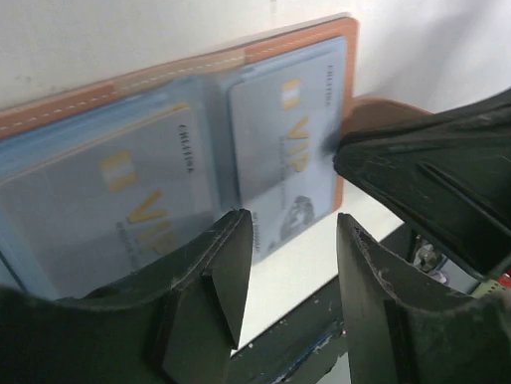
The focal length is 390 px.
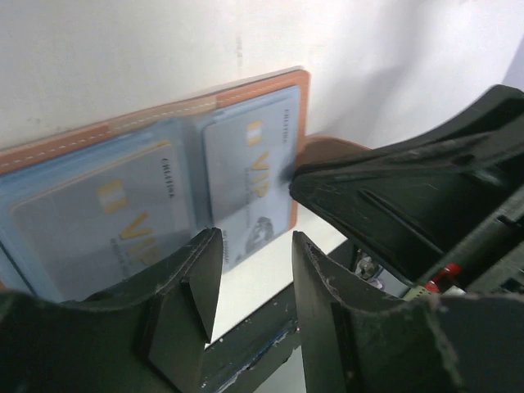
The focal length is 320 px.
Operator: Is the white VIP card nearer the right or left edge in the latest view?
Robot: Left.
